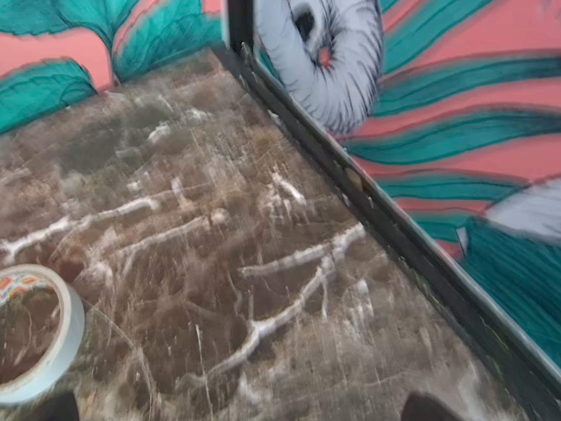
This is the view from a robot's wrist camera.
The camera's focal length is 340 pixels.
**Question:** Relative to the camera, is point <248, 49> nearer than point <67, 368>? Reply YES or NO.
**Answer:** NO

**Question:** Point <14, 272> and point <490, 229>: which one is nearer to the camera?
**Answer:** Closer: point <14, 272>

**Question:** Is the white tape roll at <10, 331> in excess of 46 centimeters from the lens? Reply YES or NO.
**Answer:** NO

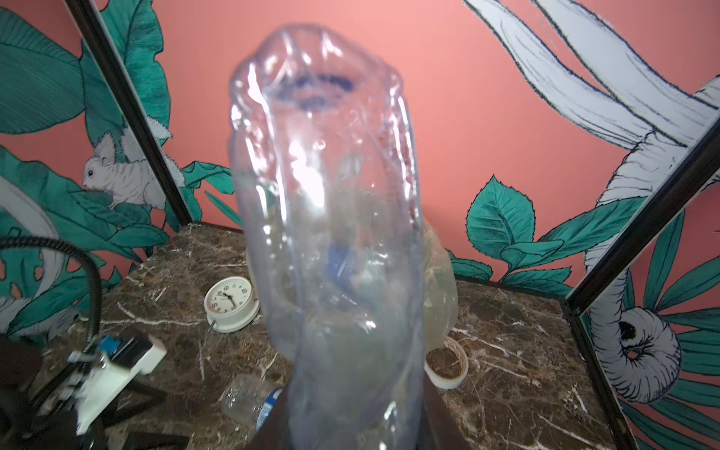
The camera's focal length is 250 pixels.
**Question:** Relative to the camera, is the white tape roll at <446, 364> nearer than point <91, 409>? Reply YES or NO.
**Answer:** NO

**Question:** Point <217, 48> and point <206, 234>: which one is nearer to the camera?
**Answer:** Closer: point <217, 48>

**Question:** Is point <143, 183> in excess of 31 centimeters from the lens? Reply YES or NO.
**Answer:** YES

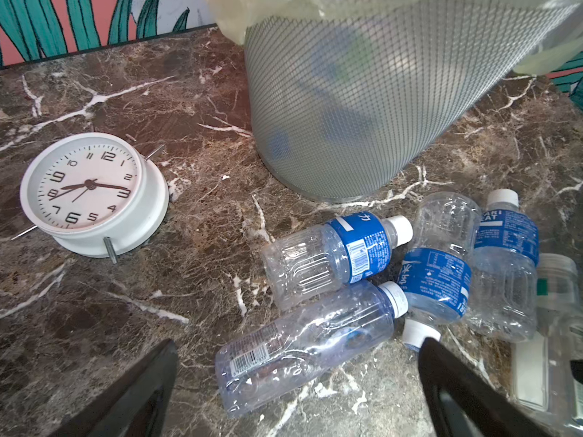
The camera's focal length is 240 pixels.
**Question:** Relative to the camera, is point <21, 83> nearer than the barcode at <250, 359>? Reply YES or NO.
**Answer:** NO

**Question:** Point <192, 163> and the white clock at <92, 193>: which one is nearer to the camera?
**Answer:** Closer: the white clock at <92, 193>

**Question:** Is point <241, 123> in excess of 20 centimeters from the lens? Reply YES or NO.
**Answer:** YES

